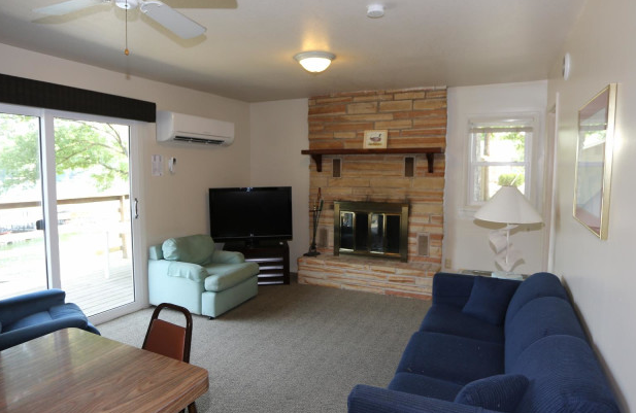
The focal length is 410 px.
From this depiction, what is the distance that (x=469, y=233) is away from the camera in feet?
16.7

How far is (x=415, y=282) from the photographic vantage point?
488cm

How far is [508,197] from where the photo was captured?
3266mm

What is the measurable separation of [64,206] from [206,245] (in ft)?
5.20

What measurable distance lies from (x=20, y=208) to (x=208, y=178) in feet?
7.52

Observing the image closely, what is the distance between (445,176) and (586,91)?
114 inches

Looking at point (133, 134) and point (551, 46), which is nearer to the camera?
point (551, 46)

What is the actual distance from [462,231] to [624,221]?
3735 mm

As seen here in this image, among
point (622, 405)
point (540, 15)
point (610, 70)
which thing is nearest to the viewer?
point (622, 405)

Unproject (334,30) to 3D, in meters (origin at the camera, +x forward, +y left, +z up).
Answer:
(2.90, -0.11, 1.24)

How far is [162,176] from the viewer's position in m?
4.68

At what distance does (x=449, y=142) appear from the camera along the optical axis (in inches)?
201

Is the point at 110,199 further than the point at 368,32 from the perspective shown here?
Yes

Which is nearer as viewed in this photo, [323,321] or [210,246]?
[323,321]

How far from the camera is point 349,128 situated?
18.0 ft

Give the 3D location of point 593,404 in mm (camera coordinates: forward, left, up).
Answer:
(1286, -848, -611)

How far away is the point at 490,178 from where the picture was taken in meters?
5.01

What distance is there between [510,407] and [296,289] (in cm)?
384

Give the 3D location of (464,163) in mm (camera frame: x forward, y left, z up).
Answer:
(5063, -1784, 528)

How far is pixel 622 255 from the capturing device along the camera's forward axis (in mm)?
1487

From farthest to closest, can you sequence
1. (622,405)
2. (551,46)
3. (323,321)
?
(323,321) → (551,46) → (622,405)

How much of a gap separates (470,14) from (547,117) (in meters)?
2.39

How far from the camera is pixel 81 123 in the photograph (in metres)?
3.91
